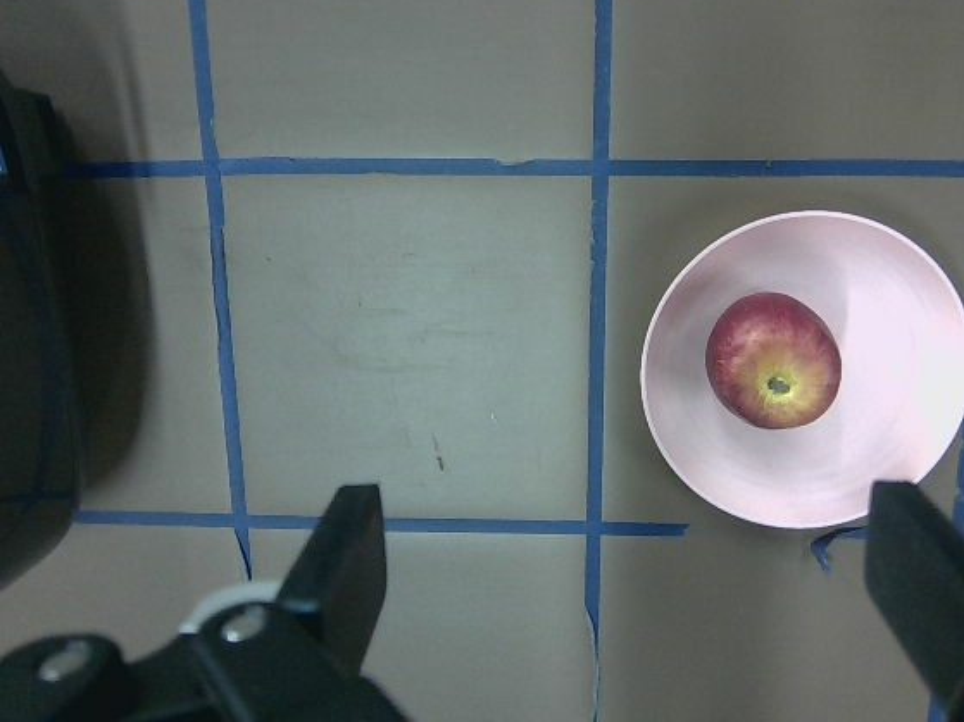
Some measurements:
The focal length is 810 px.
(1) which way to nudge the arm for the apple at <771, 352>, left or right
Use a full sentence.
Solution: To reach the apple at <771, 352>, the hand has to go right.
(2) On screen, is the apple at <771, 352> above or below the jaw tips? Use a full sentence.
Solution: The apple at <771, 352> appears above the jaw tips in the image.
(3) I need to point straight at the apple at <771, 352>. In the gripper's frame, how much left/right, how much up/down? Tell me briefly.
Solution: Move the gripper 9.3 cm right and 4.3 cm down.
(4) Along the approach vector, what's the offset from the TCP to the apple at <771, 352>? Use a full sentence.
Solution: Moving straight along its axis, the tool tip reaches the level of the apple at <771, 352> after 27.4 cm.
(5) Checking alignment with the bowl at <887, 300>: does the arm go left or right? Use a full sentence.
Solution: To line up with the bowl at <887, 300>, the gripper must shift right.
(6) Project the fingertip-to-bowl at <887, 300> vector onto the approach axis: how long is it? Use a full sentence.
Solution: Along where the gripper points, the separation between its tips and the bowl at <887, 300> is 33.8 cm.
